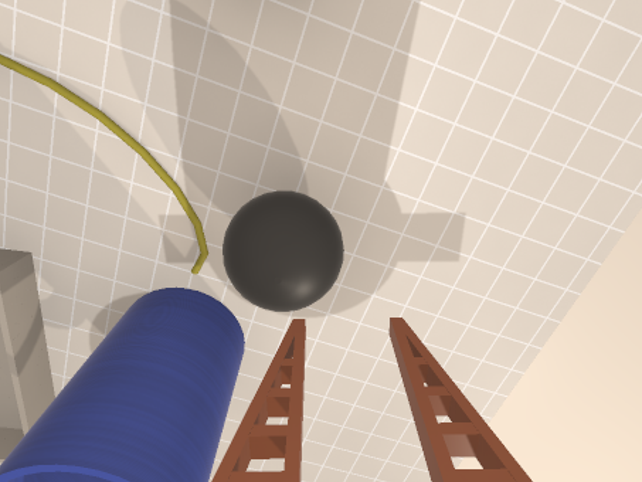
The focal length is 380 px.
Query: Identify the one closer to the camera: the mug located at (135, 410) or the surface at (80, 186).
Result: mug located at (135, 410)
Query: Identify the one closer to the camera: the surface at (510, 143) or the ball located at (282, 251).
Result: ball located at (282, 251)
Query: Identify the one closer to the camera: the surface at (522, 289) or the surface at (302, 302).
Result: surface at (302, 302)
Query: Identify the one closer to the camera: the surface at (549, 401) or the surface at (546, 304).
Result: surface at (546, 304)
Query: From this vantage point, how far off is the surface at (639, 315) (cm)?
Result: 111.1
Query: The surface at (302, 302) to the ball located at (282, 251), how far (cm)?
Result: 2.5
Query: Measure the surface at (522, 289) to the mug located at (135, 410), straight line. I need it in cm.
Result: 19.2
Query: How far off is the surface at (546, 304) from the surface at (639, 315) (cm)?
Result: 120.8
